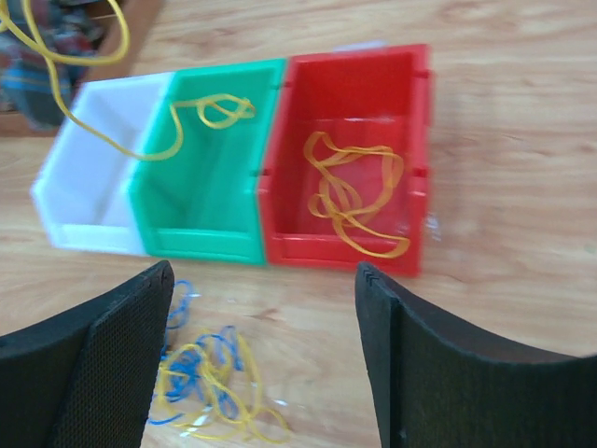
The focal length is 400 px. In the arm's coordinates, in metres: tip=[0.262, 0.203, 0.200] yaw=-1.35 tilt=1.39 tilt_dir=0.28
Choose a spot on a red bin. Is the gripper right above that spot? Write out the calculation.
Red bin: pixel (354, 97)
Where the gripper would land: (351, 364)
Error right in the image ~ 0.030 m
Error up in the image ~ 0.229 m
Image right, in the arm's axes = (cos(yaw), sin(yaw)) = (cos(-1.35), sin(-1.35)) = (0.219, -0.976)
Image up, in the arm's axes = (-sin(yaw), cos(yaw)) = (0.976, 0.219)
Move = error right * image right + error up * image up = 0.030 * (0.219, -0.976) + 0.229 * (0.976, 0.219) = (0.230, 0.021) m
New position = tip + move = (0.262, 0.203) + (0.230, 0.021) = (0.492, 0.224) m
Length of the move = sqrt(0.230**2 + 0.021**2) = 0.231 m
Lined up (within 0.02 m)? 0.231 >= 0.02, so no
